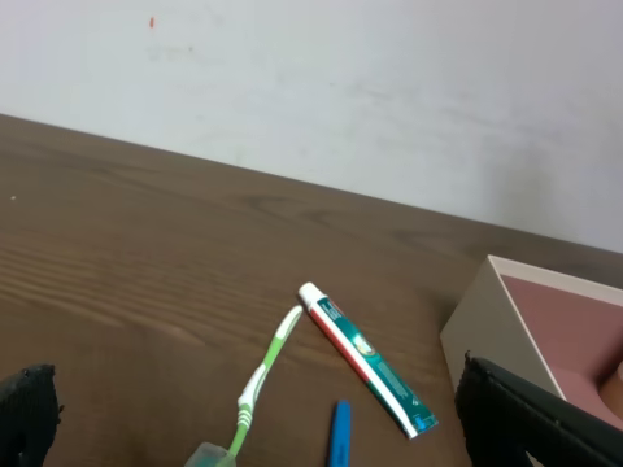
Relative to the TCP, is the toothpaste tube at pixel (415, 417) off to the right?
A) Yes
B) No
A
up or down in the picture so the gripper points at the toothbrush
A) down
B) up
A
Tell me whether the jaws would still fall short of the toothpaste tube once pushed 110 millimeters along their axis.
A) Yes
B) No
A
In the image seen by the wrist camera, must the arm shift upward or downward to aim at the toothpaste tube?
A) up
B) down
B
